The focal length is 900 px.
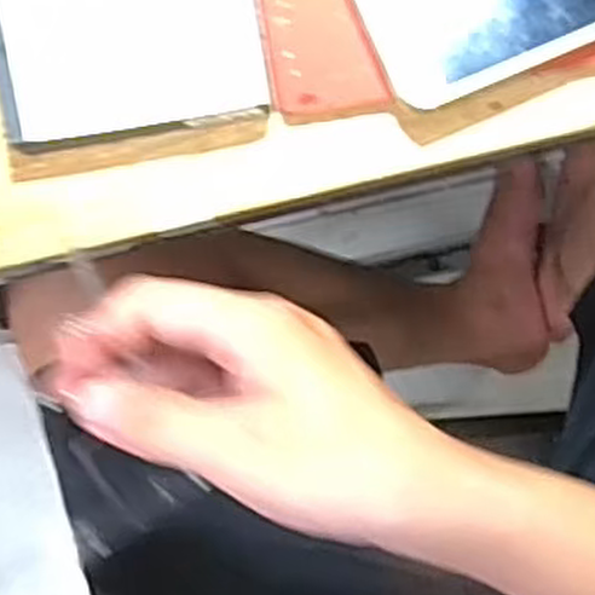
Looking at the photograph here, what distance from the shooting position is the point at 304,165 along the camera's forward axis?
14.92 inches

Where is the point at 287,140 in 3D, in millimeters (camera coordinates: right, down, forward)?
(-2, -64, 380)

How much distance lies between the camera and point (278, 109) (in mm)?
377

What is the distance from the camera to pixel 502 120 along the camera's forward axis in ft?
1.207

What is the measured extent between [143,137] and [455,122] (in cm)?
12.7

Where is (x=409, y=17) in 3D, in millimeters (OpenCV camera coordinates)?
(45, -109, 357)

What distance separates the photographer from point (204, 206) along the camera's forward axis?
382mm

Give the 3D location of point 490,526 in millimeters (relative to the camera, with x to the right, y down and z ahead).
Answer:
(64, 76, 287)

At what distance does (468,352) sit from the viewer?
85.9cm

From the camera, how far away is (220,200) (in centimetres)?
38.2

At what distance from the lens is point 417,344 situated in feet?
2.453

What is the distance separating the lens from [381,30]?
0.358 metres

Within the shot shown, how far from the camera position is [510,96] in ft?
1.193
